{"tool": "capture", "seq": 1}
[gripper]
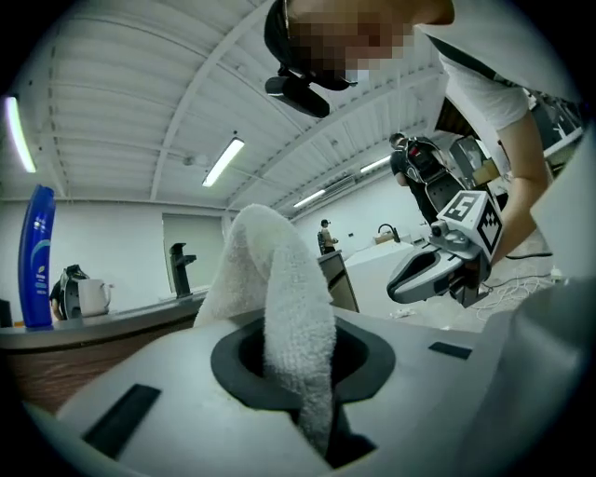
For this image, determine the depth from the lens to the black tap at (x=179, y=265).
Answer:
0.40m.
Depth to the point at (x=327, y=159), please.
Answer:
3.49m.
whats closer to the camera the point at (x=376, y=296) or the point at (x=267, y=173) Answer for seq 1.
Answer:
The point at (x=376, y=296).
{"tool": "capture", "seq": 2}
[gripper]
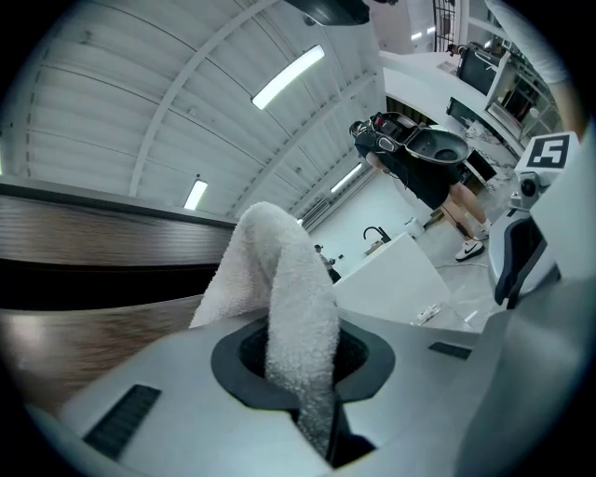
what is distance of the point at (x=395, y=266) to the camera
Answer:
0.86m.
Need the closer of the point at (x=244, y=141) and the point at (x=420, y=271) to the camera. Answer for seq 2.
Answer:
The point at (x=420, y=271).
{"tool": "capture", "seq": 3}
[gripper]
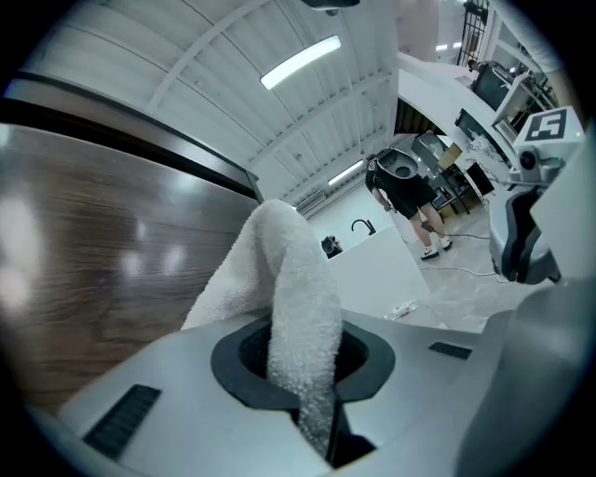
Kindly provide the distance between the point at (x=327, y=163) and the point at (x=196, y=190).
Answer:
4.36m.
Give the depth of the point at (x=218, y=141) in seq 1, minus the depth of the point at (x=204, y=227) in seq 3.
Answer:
1.79m.
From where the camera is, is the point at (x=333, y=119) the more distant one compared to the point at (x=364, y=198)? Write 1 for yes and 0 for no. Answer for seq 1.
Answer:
0
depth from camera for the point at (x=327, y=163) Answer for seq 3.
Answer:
3.83m.
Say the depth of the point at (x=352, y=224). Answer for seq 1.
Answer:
5.07m.
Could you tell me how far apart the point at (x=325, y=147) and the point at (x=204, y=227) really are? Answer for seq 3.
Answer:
3.88m.
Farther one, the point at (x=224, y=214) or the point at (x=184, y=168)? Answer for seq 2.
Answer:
The point at (x=224, y=214).
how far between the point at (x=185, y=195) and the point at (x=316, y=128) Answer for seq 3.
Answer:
3.35m.
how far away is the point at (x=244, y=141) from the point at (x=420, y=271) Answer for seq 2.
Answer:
2.76m.
